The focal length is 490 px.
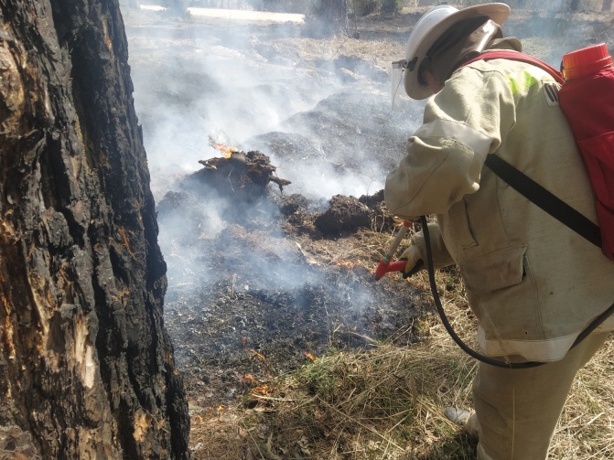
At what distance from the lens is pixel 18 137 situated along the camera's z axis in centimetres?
112

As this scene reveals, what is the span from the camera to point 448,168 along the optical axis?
1.68 meters

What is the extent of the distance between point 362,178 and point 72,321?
5957 millimetres

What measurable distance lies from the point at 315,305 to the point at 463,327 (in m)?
1.17

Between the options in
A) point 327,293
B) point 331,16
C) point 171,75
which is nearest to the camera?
point 327,293

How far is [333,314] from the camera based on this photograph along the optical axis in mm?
3893

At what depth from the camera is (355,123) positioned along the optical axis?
27.3 feet

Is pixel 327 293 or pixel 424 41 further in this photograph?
pixel 327 293

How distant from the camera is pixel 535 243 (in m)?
1.81

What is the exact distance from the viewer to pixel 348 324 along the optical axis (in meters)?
3.81

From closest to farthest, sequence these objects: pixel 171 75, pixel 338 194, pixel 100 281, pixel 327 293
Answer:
pixel 100 281
pixel 327 293
pixel 338 194
pixel 171 75

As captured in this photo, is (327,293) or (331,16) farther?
(331,16)

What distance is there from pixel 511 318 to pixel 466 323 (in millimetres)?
2069

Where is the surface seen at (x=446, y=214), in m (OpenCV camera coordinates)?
(0.59, -0.07, 2.05)

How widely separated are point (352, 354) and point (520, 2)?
23.9 meters

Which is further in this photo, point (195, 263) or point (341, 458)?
point (195, 263)

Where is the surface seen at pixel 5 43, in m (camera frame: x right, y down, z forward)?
(-0.65, -0.40, 1.07)

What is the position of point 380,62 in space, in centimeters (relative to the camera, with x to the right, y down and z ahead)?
(193, -440, 1271)

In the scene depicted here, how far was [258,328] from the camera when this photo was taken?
144 inches

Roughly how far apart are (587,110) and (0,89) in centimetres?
181

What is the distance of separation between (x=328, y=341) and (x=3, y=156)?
285cm

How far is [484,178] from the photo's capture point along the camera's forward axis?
6.15 feet

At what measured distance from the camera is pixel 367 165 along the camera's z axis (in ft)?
24.0
